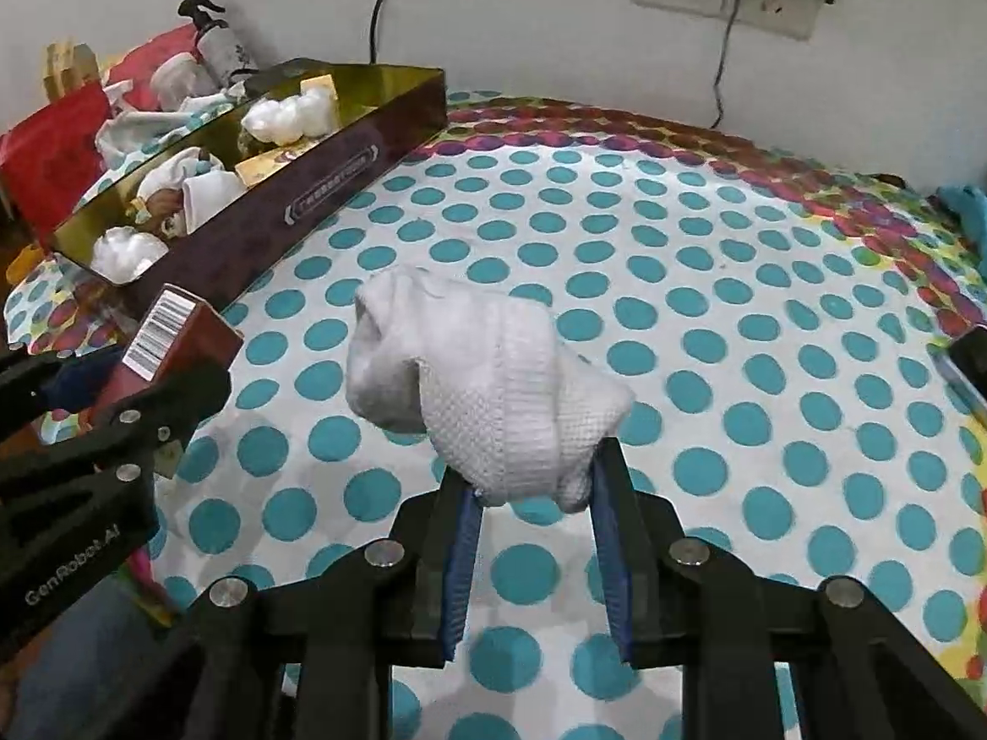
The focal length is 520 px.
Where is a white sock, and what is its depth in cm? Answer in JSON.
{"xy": [477, 372], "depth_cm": 10.0}
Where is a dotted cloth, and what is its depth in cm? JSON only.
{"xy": [706, 339], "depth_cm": 26.1}
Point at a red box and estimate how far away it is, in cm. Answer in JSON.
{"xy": [171, 343], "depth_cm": 14.5}
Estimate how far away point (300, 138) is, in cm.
35.4
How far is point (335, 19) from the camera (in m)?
0.53
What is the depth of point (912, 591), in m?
0.15
